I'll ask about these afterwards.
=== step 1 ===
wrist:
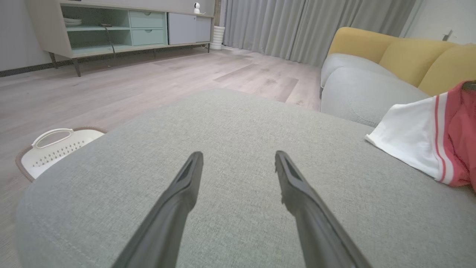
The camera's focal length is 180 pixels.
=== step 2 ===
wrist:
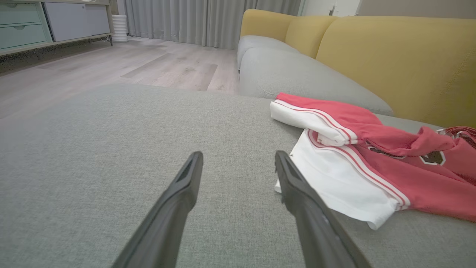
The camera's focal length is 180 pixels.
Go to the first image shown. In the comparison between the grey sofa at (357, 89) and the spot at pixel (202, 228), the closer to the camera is the spot at pixel (202, 228).
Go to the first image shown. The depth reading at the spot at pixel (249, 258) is 16.0 centimeters.
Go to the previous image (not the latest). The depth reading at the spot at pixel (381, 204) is 21.0 centimeters.
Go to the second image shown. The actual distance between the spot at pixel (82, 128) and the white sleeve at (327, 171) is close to 34.0 centimeters.
